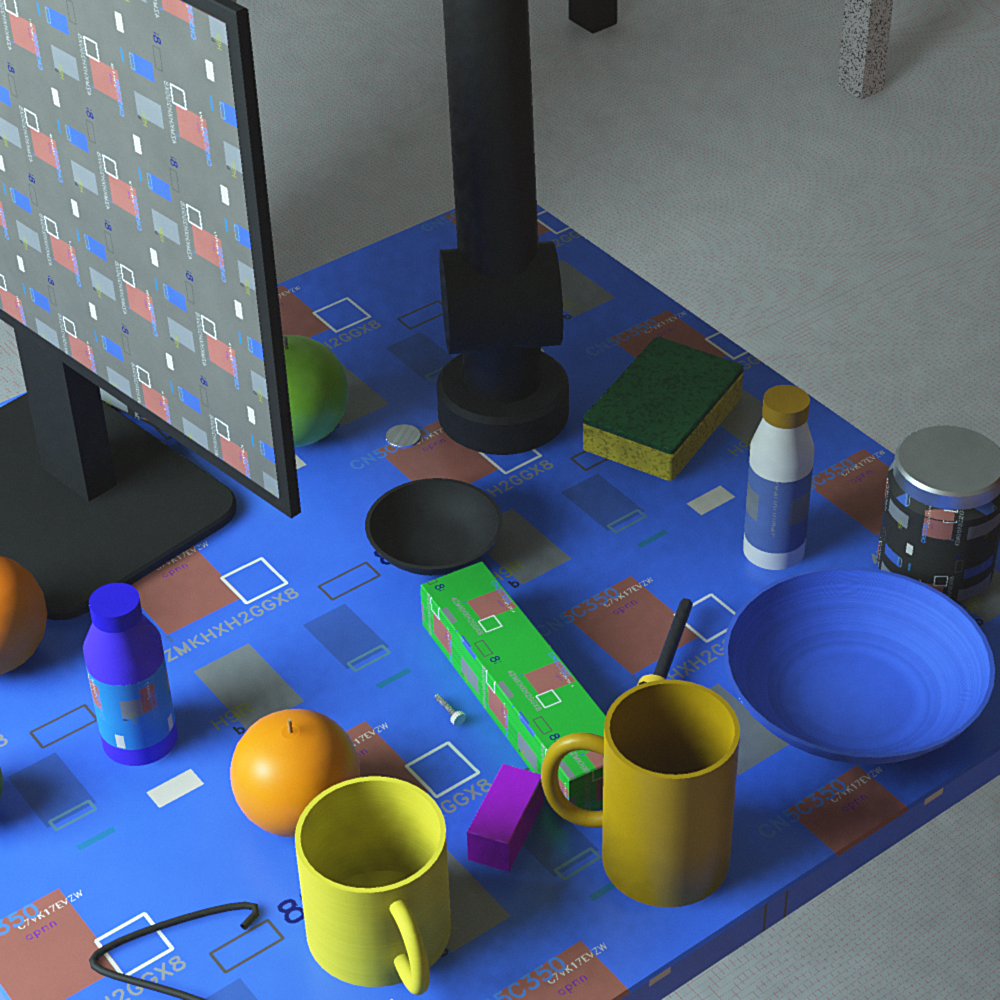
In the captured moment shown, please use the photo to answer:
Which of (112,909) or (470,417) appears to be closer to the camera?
(112,909)

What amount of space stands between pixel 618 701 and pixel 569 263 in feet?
1.997

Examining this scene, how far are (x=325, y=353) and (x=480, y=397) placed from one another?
0.116m

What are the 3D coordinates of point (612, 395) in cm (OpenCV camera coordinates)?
(8.2, -7.6, 157.7)

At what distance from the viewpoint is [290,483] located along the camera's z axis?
4.225ft

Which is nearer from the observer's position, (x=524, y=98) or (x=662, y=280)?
(x=524, y=98)

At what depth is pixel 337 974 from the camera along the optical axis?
4.021ft

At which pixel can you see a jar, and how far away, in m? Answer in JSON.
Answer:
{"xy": [943, 510], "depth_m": 1.397}

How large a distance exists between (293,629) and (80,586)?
15.0cm

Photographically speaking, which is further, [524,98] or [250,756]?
[524,98]

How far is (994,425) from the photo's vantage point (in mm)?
2967

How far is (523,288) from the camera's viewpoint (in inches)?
59.25

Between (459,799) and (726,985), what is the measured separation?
40.68 inches

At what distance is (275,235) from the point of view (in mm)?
3353

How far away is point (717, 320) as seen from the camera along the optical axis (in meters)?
3.163

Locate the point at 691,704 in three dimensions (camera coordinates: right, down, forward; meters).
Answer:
(0.110, 0.118, 1.252)

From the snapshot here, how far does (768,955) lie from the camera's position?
90.59 inches

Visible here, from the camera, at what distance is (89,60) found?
1.210 m

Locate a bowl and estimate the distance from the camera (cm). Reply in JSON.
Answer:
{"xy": [433, 525], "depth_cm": 151.4}
